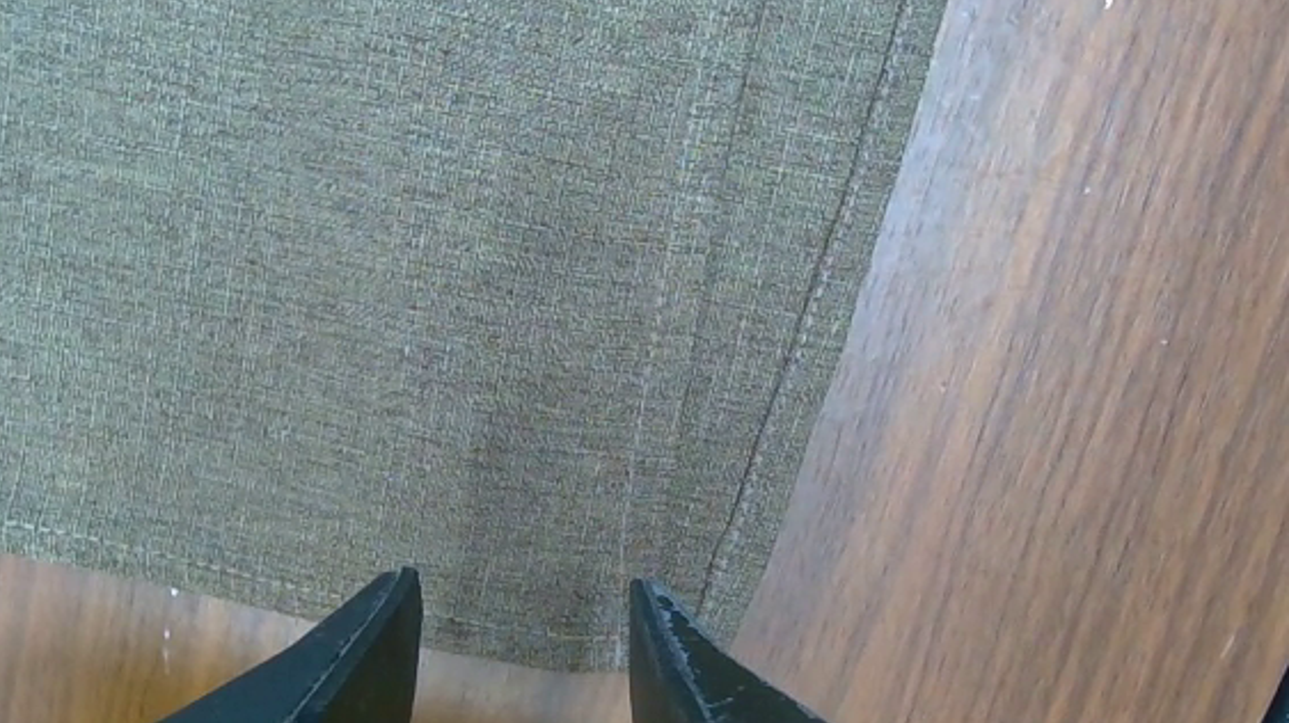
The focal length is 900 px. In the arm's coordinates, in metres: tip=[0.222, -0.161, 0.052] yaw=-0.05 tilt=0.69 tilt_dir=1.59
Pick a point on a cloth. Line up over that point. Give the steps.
Cloth: pixel (289, 248)
Spot straight below the gripper: (540, 540)
Gap right in the image ≈ -0.050 m
Gap up in the image ≈ 0.060 m
Image right, in the arm's axes = (cos(yaw), sin(yaw)) = (cos(-0.05), sin(-0.05)) = (0.999, -0.050)
Image up, in the arm's axes = (-sin(yaw), cos(yaw)) = (0.050, 0.999)
Move = gap right * image right + gap up * image up = -0.050 * (0.999, -0.050) + 0.060 * (0.050, 0.999) = (-0.047, 0.062) m
Target = tip + move = (0.222, -0.161) + (-0.047, 0.062) = (0.175, -0.099) m
Length of the move = sqrt((-0.047)^2 + 0.062^2) = 0.078 m
Already lined up (within 0.02 m)? 0.078 >= 0.02, so no
